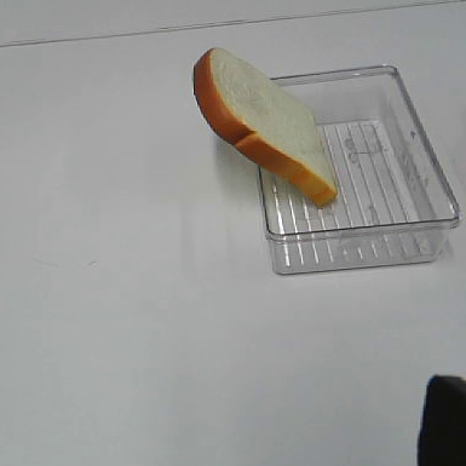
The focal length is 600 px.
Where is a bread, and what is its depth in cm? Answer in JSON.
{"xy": [249, 111], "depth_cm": 44.1}
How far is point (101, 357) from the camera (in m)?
0.414
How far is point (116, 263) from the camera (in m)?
0.469
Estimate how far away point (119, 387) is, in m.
0.397
